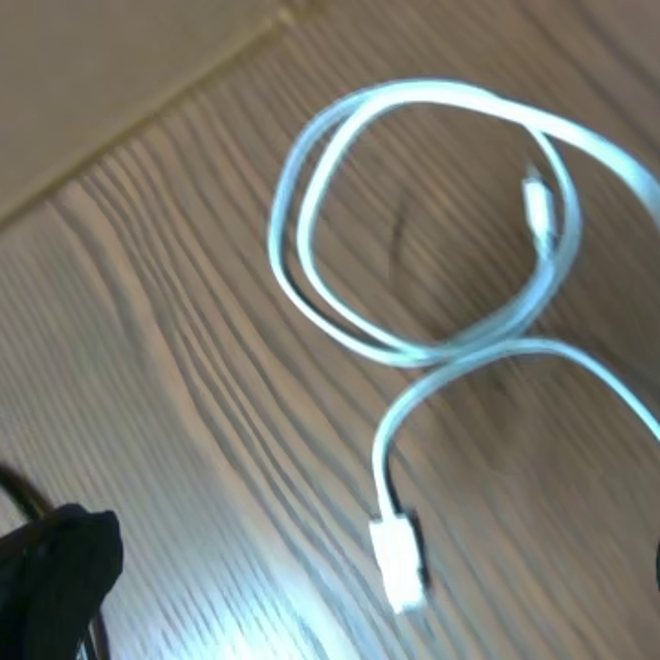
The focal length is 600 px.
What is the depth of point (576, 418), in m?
0.208
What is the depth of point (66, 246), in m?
0.244
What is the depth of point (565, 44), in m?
0.235
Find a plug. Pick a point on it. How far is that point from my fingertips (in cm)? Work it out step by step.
Where the fingertips would meet: pixel (386, 541), depth ≈ 9.5 cm
Plug: pixel (395, 534), depth ≈ 20.6 cm
Ahead = object depth - fingertip depth = 20.6 - 9.5 = 11.1 cm
Right of the fingertips ≈ 0.2 cm
Down from the fingertips ≈ 3.7 cm
Straight-line distance = √(ahead² + right² + down²) = √(11.1² + 0.2² + 3.7²) = 11.7 cm
